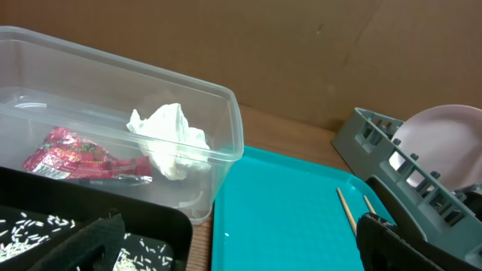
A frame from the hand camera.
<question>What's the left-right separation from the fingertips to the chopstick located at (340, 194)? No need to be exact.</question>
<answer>right by 18 cm</answer>
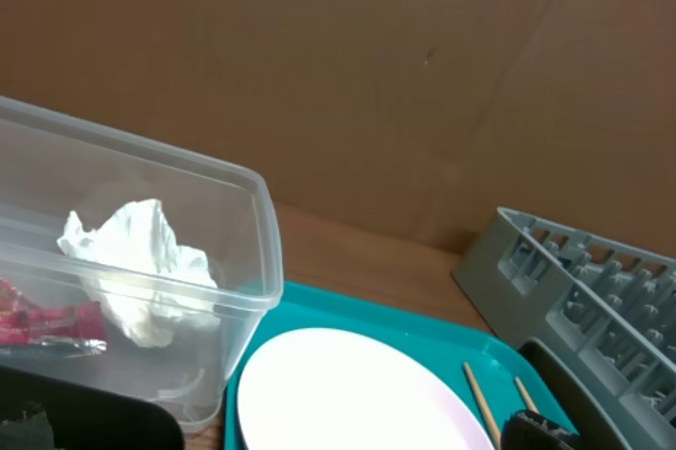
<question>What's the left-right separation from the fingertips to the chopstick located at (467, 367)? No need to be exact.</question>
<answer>right by 18 cm</answer>
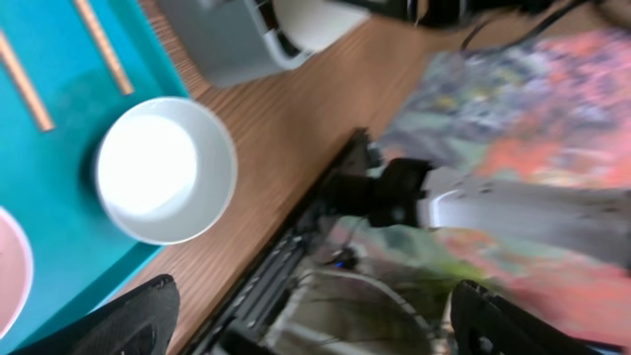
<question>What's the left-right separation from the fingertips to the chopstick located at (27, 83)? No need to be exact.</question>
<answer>left by 20 cm</answer>
